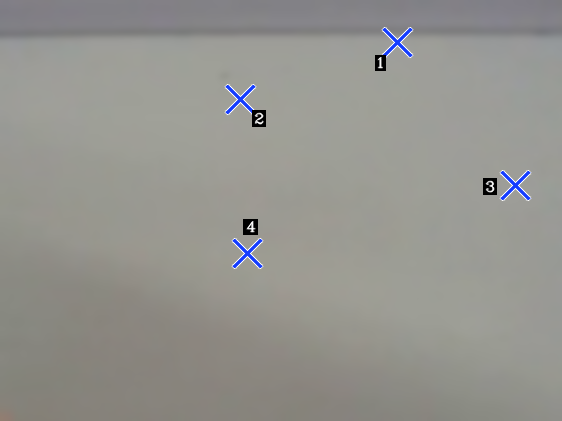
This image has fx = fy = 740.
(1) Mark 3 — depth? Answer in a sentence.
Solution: In this image, the depth of mark 3 is roughly 411 mm.
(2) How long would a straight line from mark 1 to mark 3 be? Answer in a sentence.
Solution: A string stretched from mark 1 to mark 3 would measure 161 mm.
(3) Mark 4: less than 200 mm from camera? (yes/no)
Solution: No.
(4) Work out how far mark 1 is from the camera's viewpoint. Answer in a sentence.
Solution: Seen from the camera, mark 1 lies at a depth of 529 mm.
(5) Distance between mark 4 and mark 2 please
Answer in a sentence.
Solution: A straight line from mark 4 to mark 2 would be 145 mm long.
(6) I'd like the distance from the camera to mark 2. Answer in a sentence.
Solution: From the lens, mark 2 is about 516 mm away.
